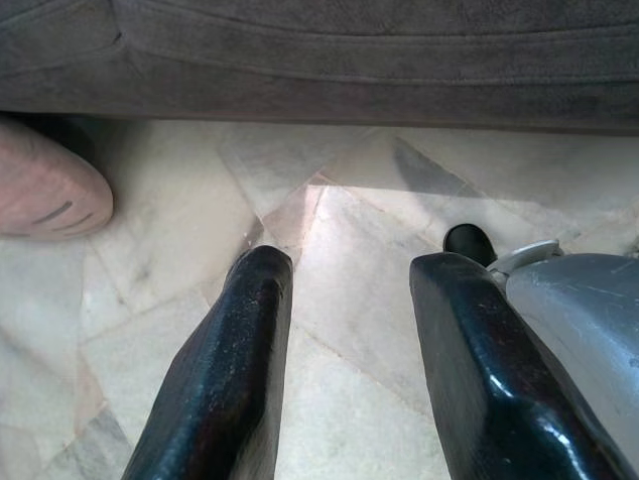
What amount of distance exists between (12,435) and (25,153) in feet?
2.150

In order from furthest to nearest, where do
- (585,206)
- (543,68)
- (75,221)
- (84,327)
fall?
(84,327), (75,221), (585,206), (543,68)

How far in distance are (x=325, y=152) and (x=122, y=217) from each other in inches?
16.33

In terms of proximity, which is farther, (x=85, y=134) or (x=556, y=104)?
(x=85, y=134)

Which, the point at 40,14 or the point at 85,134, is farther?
the point at 85,134

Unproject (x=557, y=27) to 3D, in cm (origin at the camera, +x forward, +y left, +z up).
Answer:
(23.2, -13.7, 12.2)

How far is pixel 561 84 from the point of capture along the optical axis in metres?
0.260

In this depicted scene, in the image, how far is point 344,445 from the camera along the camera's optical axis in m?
0.669

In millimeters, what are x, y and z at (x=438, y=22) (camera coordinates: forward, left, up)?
(247, -73, 133)

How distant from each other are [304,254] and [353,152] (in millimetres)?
186

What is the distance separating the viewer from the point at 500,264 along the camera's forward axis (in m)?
0.321

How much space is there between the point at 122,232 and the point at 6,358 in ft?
1.306

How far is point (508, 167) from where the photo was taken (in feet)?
2.000

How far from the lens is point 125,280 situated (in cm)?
78.3

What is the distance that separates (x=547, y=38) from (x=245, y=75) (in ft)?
0.682

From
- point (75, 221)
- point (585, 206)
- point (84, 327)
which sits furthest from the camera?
point (84, 327)

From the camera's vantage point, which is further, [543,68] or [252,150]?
[252,150]

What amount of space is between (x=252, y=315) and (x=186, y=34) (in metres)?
0.295

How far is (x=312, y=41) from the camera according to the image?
277mm

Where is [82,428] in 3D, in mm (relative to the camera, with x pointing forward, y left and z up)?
(818, 475, -376)

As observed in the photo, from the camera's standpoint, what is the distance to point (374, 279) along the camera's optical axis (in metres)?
0.657

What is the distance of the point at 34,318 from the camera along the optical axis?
33.26 inches

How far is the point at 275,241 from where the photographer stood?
0.702m
